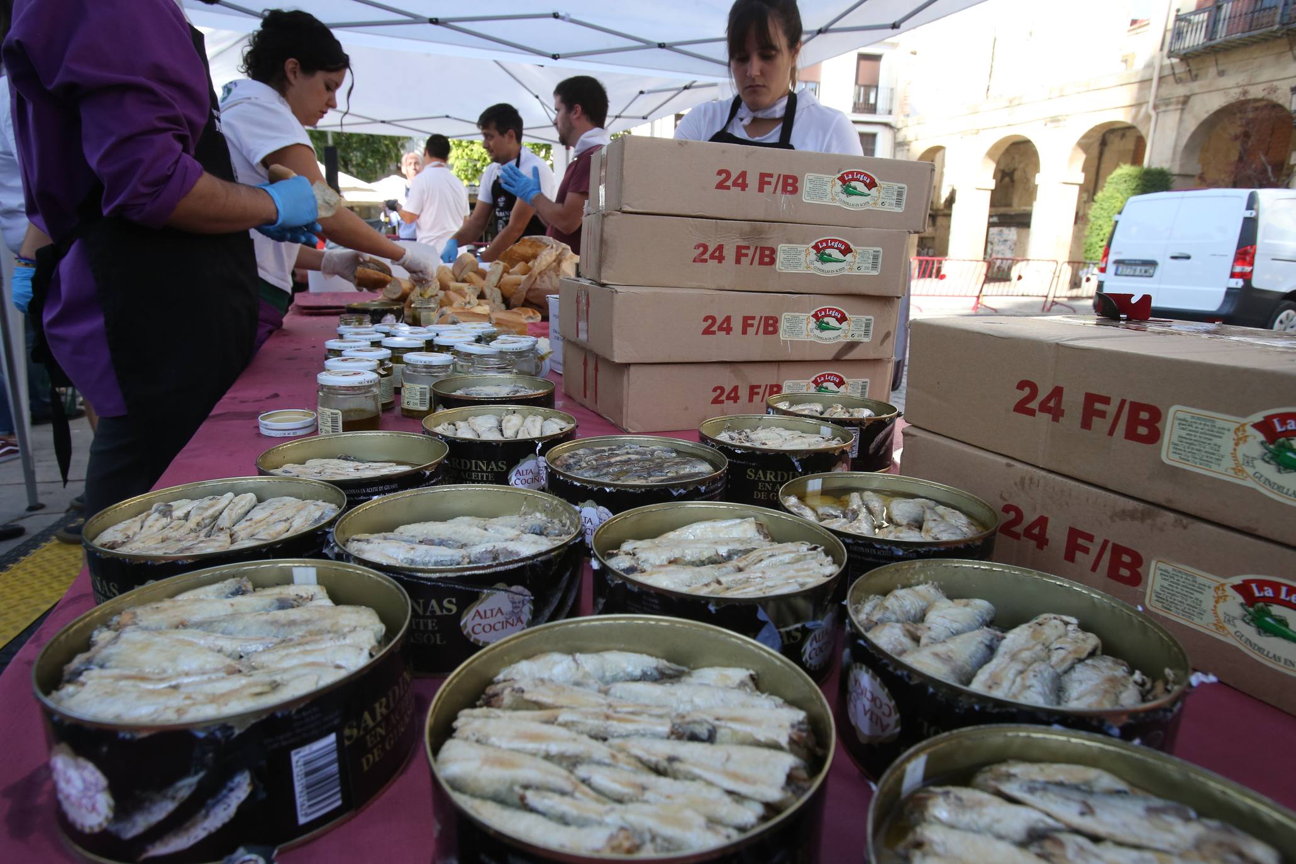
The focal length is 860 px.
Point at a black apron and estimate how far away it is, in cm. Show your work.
Pixel: (162, 302)
Edges: (151, 481), (201, 34)
Apparent span = √((201 − 151)² + (481 − 34)²) = 450 px
True span ≈ 69.3 cm
Depth = focal length × true span / apparent span = 860 × 69.3 / 450 = 132.4 cm
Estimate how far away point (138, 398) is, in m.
1.30
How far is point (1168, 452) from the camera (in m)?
0.77
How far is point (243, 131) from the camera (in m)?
1.58
